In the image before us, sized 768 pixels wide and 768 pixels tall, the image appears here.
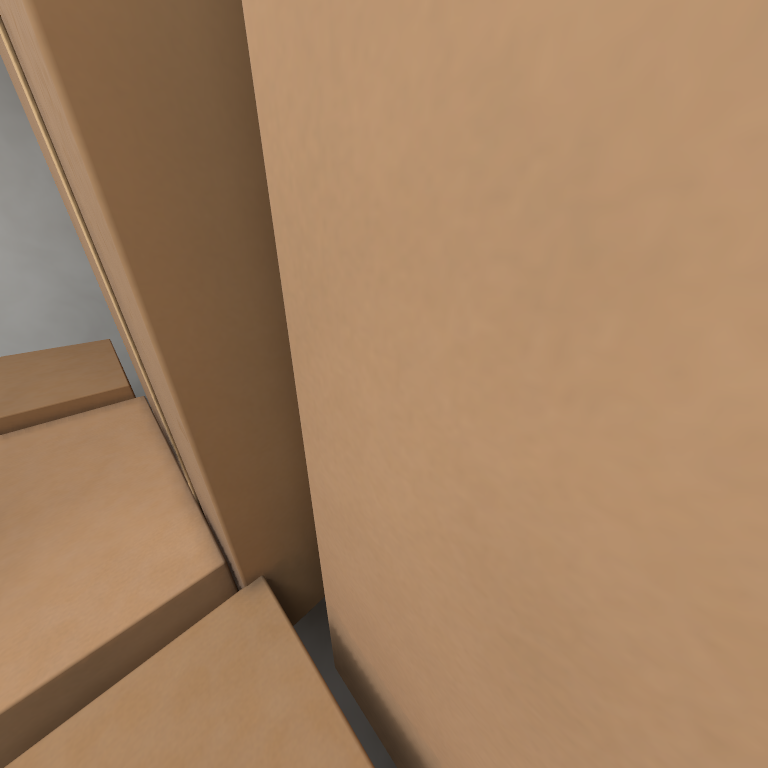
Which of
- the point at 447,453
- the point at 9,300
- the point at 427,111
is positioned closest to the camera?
the point at 427,111

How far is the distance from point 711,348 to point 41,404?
1599mm

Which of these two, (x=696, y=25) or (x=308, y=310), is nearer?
(x=696, y=25)

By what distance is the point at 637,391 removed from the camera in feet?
0.312

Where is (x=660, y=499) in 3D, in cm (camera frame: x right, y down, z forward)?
(9.7, 4.1, 10.0)

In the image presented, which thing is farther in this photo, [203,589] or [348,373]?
[203,589]

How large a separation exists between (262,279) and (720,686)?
446mm

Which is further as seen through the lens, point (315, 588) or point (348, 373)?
point (315, 588)

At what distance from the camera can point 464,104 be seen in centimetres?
10.4

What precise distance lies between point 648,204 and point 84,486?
45.89 inches

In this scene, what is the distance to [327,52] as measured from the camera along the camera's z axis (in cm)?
13.9

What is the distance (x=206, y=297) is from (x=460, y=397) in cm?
31.4

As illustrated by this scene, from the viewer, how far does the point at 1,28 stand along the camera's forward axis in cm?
34.9

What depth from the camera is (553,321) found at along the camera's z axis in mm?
106

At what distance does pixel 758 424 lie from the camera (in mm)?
78

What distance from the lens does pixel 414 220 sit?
134 mm

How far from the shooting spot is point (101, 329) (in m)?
2.241

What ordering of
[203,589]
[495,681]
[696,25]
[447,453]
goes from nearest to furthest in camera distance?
[696,25]
[447,453]
[495,681]
[203,589]

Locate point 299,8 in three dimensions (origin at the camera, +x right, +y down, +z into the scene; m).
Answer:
(-0.042, -0.188, 0.142)

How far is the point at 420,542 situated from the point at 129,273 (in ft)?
1.172

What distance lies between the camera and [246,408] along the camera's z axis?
0.402 m

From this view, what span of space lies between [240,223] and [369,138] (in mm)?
247

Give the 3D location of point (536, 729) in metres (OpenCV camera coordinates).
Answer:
(0.102, 0.231, 0.190)
